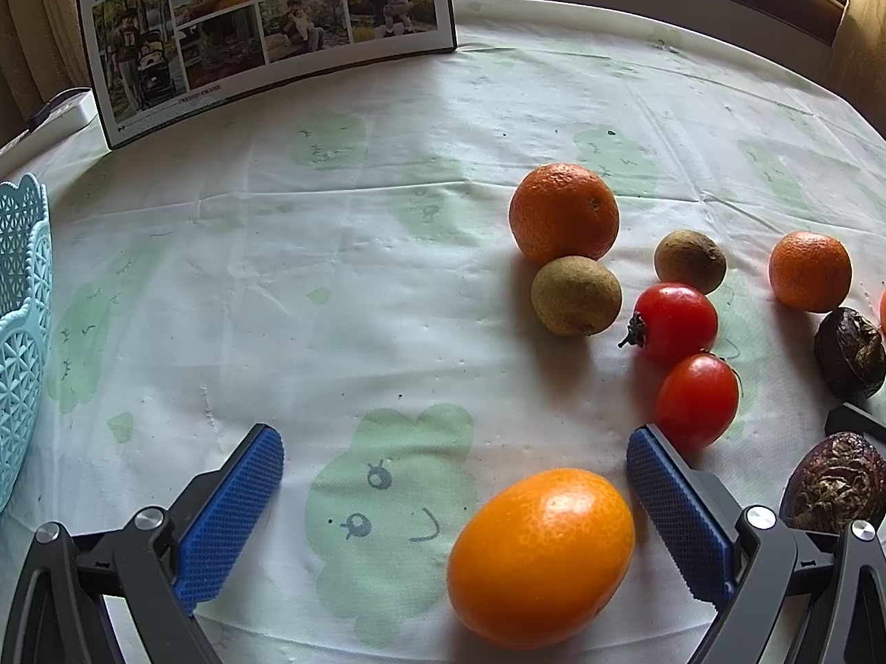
### I want to know how far the brown longan at pixel 575,295 is from the camera.
roughly 12.0 cm

### Quick check: the brown longan at pixel 575,295 wider than 5.8 cm?
nope

